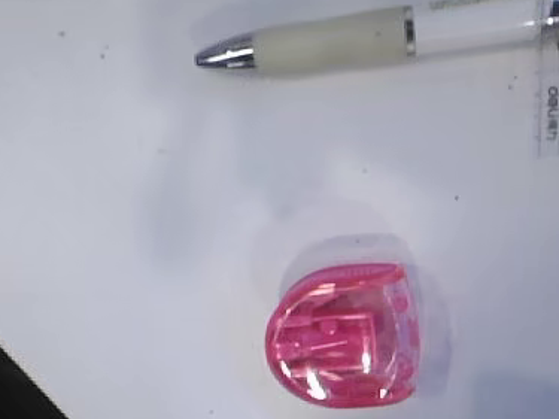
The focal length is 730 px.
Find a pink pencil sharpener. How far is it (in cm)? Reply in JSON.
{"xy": [342, 336], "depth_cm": 19.1}
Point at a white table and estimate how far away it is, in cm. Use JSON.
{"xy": [72, 163], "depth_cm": 20.6}
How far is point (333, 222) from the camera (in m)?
0.201
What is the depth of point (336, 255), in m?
0.203
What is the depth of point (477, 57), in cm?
18.7
